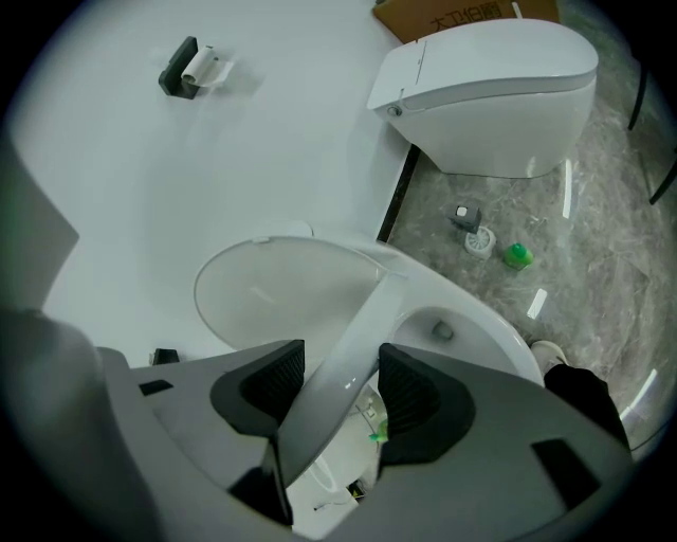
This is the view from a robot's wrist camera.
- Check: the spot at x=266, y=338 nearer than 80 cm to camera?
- yes
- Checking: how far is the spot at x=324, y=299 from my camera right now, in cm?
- approx. 36.4 cm
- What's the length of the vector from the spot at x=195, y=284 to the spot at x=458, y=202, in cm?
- approx. 91.8 cm
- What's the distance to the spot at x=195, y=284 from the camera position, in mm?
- approx. 252 mm
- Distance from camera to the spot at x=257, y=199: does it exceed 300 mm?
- yes
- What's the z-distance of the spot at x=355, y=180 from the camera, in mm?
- approx. 628 mm
